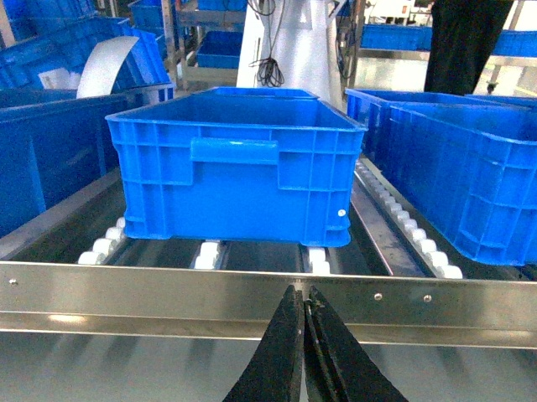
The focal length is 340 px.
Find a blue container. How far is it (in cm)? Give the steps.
Position in the image: (216, 167)
Opposite edges: (120, 163), (353, 173)
Size in the image = √((353 - 120)² + (173 - 163)²) = 233 px
True size ≈ 29.2 cm
Distance = focal length × true size / size in the image = 340 × 29.2 / 233 = 42.6 cm
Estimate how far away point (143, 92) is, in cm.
91.2
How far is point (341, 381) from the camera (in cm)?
6.5
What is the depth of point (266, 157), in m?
0.395
